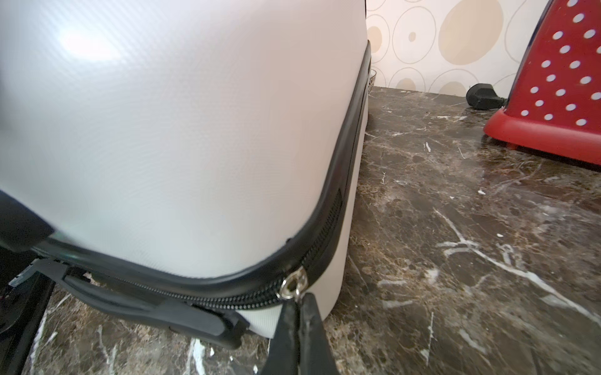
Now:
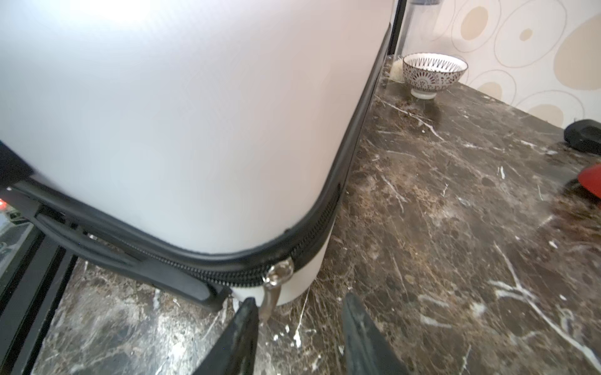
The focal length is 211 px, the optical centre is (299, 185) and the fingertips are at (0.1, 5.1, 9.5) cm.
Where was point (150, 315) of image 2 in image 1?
out of view
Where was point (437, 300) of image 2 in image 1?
[395, 280]
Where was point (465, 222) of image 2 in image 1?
[406, 200]
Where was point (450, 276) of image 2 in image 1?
[402, 253]
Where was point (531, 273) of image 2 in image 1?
[469, 224]
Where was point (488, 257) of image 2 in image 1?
[431, 223]
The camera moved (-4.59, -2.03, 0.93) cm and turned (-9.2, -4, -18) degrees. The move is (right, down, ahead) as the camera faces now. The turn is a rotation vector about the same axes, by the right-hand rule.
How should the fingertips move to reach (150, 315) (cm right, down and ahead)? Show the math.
Same point in image 1: out of view, so can't triangulate
Depth by eye ≈ 18.0 cm
Right of the camera ≈ -12.7 cm
Down from the camera ≈ 10.4 cm
From the fingertips = (right, down, depth) - fingertips = (-12.7, 10.4, 18.0) - (0.1, 5.1, 9.5) = (-12.8, 5.3, 8.5) cm
If I closed now, would that point be between the fingertips? no
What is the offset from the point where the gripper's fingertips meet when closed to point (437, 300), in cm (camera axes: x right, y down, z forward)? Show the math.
Same point in image 1: (395, 280)
Lens distortion: small
Corrected for the turn = (395, 280) rotated by (9.2, 4, 18) degrees = (378, 270)
Shift in x = 378 - 437 = -59 px
Pixels from centre = 378 - 299 = 79 px
Depth = (focal length * move right - pixels from centre * move ahead) / shift = (211 * (-4.59) - 79 * 0.93) / (-59) = (-968.49 - 73.47) / (-59) = -1041.96 / (-59) = 17.7 cm
Right of the camera ≈ 11.7 cm
Down from the camera ≈ 9.1 cm
From the fingertips = (right, down, depth) - fingertips = (11.7, 9.1, 17.7) - (0.1, 5.1, 9.5) = (11.6, 4.0, 8.2) cm
If I closed now, would that point be between the fingertips? no
